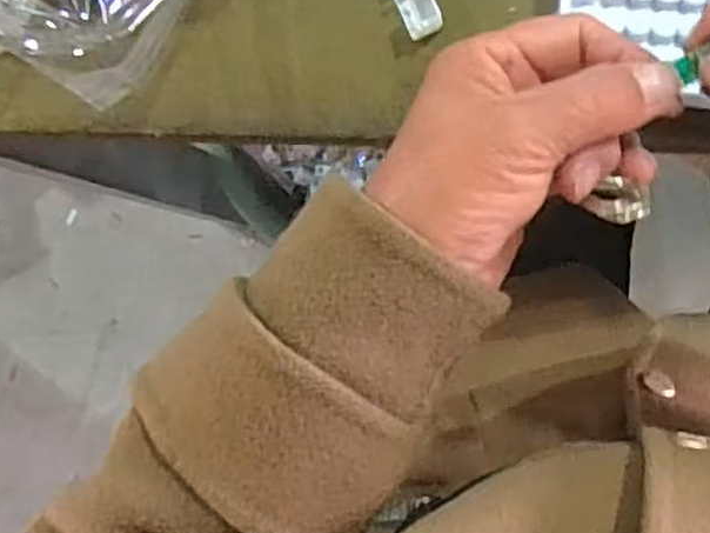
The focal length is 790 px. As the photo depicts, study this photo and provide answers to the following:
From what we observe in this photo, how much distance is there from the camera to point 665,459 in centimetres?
23.5

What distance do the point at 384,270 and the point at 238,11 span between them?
0.222 metres

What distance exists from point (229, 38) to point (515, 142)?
0.221m

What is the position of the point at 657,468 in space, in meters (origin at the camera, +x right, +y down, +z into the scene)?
(0.092, 0.062, 0.230)

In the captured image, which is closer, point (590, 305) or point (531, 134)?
point (531, 134)

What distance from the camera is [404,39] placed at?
382 mm

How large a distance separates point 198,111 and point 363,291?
0.204 metres

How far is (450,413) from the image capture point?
1.289ft

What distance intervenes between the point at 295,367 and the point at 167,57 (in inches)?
8.98

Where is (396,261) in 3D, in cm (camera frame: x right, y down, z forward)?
(1.3, -0.1, 23.6)

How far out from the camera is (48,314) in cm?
122.8

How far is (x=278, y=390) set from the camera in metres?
0.243

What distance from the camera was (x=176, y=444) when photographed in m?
0.259

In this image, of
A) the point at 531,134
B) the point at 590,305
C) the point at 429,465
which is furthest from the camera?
the point at 590,305

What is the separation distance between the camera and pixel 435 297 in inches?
9.58

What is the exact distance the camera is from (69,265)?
4.007 feet

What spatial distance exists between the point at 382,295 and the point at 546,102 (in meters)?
0.076

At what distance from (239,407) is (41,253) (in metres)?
1.073

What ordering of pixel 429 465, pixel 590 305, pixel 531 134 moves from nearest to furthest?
pixel 531 134 < pixel 429 465 < pixel 590 305

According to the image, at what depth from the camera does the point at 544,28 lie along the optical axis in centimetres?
25.6

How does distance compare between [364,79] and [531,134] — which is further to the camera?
[364,79]

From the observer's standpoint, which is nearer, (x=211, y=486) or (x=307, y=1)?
(x=211, y=486)

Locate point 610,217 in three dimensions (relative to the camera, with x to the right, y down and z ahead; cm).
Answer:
(8.3, -1.6, 24.6)
